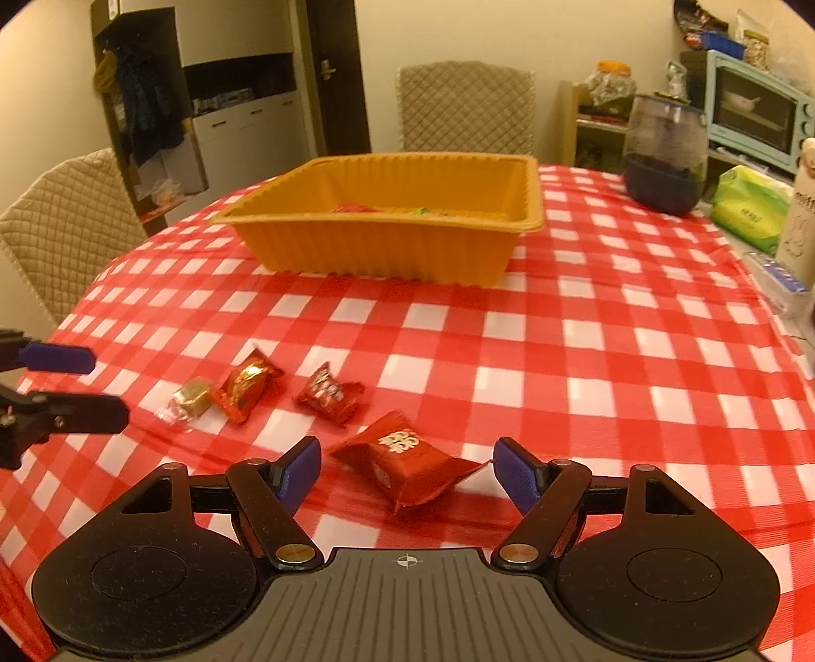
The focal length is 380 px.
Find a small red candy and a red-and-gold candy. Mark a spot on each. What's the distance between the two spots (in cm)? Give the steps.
Small red candy: pixel (330, 393), depth ≈ 20.2 cm
Red-and-gold candy: pixel (247, 389), depth ≈ 21.0 cm
Difference in the image plane ≈ 5.3 cm
Depth difference = 21.0 - 20.2 = 0.8 cm
Total distance = √(difference in the image plane² + depth difference²) = √(5.3² + 0.8²) = 5.4 cm
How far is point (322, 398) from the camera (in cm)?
20.1
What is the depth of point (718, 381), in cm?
19.4
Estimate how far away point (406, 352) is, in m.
0.243
